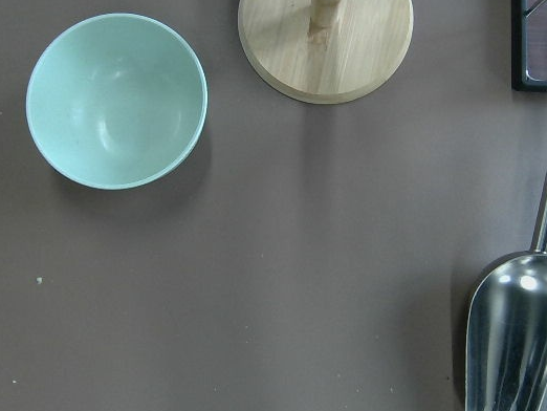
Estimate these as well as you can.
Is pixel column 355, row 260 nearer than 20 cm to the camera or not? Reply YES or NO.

NO

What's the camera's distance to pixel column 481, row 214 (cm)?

The camera is 40.0 cm from pixel column 481, row 214.

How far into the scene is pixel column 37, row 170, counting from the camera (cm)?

Depth: 41.3 cm.

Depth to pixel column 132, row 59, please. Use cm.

Roughly 38.8 cm from the viewpoint.

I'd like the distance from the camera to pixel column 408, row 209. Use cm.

That's 40.2 cm.

